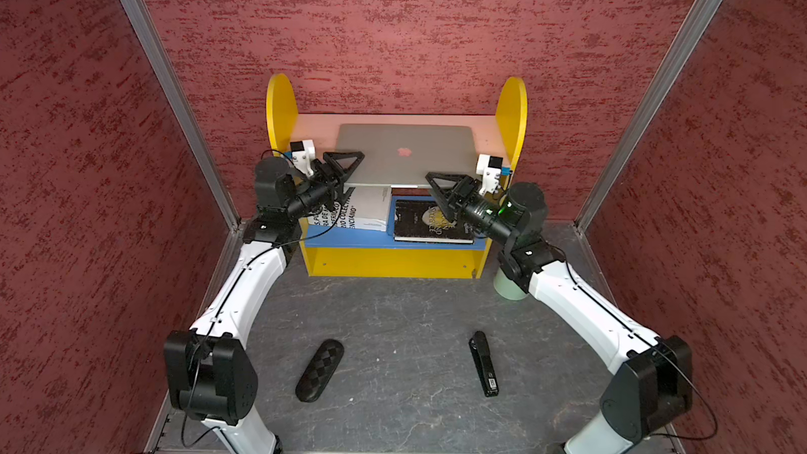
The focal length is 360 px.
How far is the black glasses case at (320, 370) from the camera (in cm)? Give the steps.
Real size: about 16.5 cm
Opposite edges: (302, 401), (338, 339)
Size in pixels = sqrt((338 - 302)^2 + (401 - 339)^2) = 72 px
Distance from the camera = focal length * real size / size in pixels = 360 * 16.5 / 72 = 82.5 cm
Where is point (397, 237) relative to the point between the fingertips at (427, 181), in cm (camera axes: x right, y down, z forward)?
-5.6, 9.9, 25.9
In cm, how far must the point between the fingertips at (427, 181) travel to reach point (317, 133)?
30.5
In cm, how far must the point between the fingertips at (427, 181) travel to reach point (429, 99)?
33.3
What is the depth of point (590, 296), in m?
0.53
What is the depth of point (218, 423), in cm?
50.8
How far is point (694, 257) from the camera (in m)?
0.81
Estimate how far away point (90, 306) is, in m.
0.68
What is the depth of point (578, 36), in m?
0.82
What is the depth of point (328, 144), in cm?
81.5
